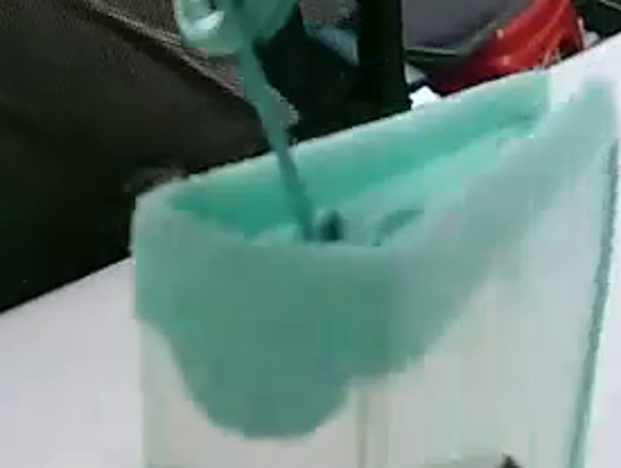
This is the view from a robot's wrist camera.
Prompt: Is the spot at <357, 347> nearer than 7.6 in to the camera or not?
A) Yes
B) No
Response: A

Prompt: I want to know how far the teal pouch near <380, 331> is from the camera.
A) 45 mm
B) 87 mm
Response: B

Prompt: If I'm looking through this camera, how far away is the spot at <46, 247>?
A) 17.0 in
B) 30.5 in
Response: B

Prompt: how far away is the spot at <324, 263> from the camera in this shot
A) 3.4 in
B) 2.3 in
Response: A

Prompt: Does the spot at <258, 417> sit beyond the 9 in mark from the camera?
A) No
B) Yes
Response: A

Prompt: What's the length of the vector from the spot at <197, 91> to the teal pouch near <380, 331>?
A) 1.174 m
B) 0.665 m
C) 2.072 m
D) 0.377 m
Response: B

